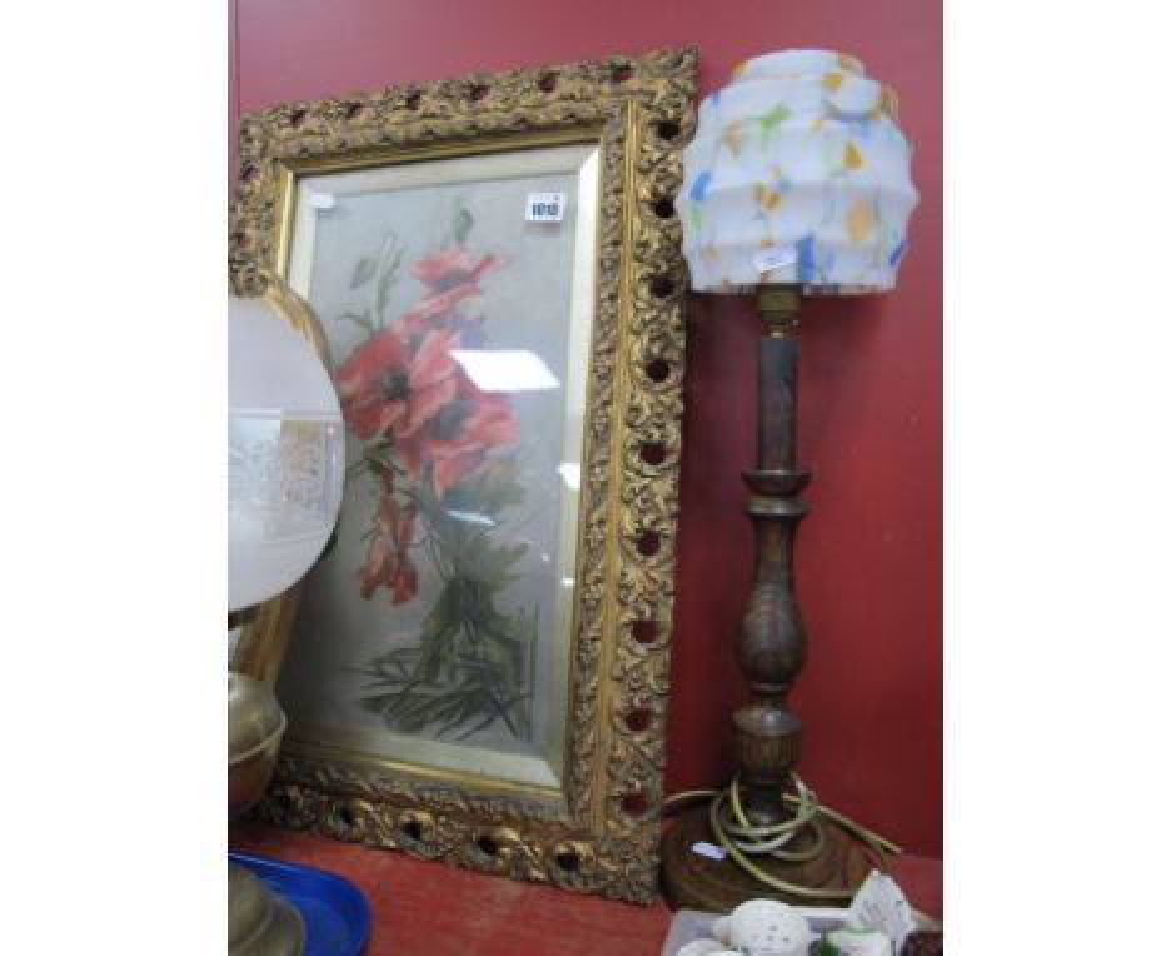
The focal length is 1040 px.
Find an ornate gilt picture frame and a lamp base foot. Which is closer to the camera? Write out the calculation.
Ornate gilt picture frame: pixel (486, 464), depth ≈ 80.3 cm
Lamp base foot: pixel (739, 884), depth ≈ 70.5 cm
Comparison: 70.5 < 80.3
Closer: lamp base foot
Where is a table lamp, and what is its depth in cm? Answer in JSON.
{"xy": [784, 246], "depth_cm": 65.8}
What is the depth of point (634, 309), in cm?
75.7
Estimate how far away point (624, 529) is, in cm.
74.2
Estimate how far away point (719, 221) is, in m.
0.673
